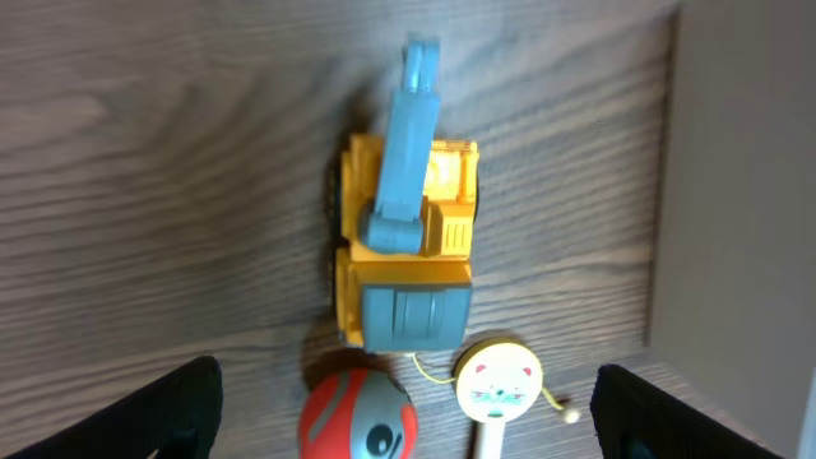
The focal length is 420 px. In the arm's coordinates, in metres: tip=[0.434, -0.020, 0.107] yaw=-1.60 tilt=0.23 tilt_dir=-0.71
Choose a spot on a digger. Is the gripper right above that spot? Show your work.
Digger: at (407, 273)
Where the gripper would land: (385, 288)
Offset right in the image ≈ 0.008 m
Offset up in the image ≈ 0.002 m
Image right, in the arm's axes = (cos(yaw), sin(yaw)) = (cos(-1.60), sin(-1.60)) = (-0.029, -1.000)
Image up, in the arm's axes = (-sin(yaw), cos(yaw)) = (1.000, -0.029)
Move = offset right · image right + offset up · image up = 0.008 · (-0.029, -1.000) + 0.002 · (1.000, -0.029) = (0.002, -0.008) m
Target = tip + move = (0.434, -0.020) + (0.002, -0.008) = (0.436, -0.028) m
Distance to move = √(0.002² + (-0.008)²) = 0.008 m
Lined up (within 0.02 m)? 0.008 < 0.02, so yes
